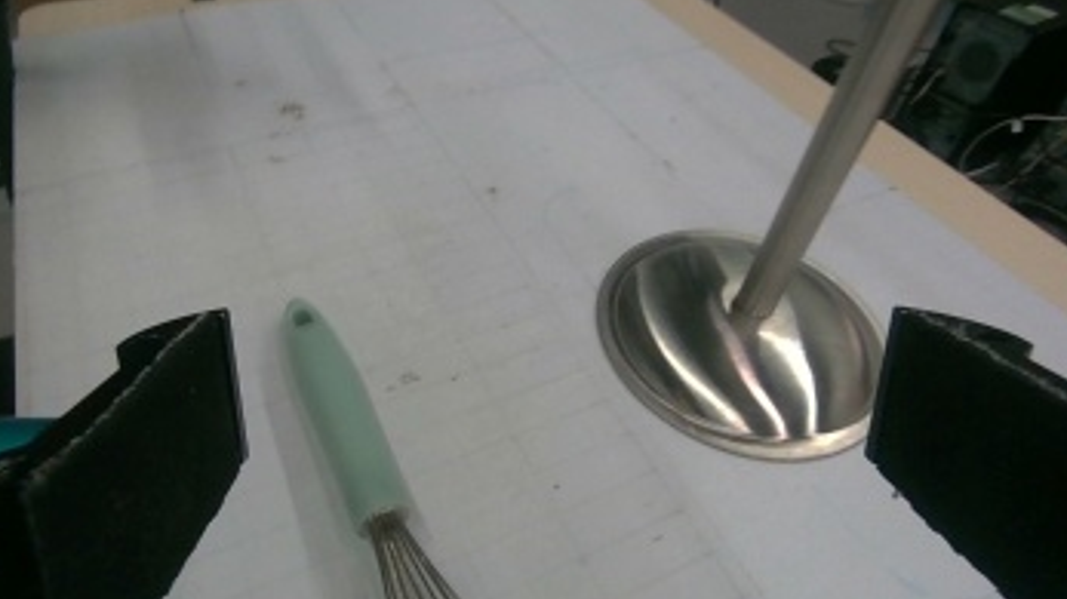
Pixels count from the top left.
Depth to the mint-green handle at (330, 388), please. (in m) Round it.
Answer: From where the picture was taken, the mint-green handle at (330, 388) is about 0.28m away.
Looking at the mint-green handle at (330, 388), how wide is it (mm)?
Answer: The real-world width of the mint-green handle at (330, 388) is close to 25mm.
